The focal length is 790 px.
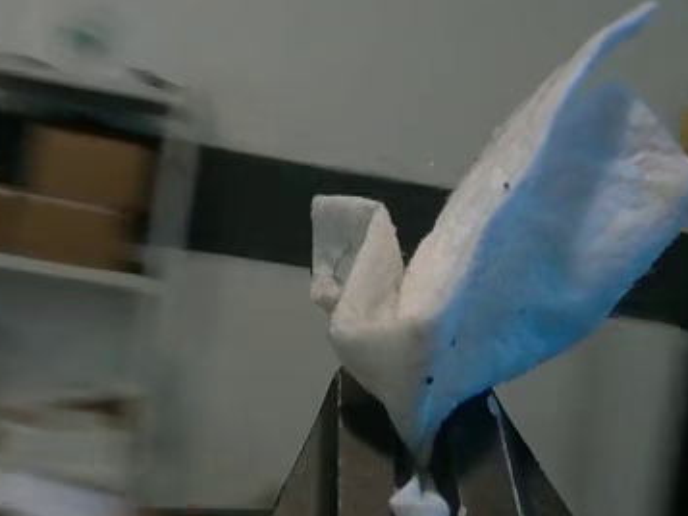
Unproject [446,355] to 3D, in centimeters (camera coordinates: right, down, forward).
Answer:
(1.0, 1.0, 8.0)

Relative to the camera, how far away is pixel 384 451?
0.080 metres

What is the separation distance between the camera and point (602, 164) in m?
0.090

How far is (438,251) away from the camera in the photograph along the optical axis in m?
0.083

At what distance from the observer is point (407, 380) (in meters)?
0.079

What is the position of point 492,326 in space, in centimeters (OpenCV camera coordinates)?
(1.5, 0.7, 8.2)

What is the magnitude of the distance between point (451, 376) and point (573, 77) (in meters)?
0.037

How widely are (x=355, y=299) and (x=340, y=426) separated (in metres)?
0.013

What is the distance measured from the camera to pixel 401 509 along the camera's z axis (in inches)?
2.91

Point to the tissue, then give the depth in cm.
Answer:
(513, 241), 8.3 cm

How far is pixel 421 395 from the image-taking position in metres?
0.079

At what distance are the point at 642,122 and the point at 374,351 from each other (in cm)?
4.3

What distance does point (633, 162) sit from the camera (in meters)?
0.091

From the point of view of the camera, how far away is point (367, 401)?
86 millimetres
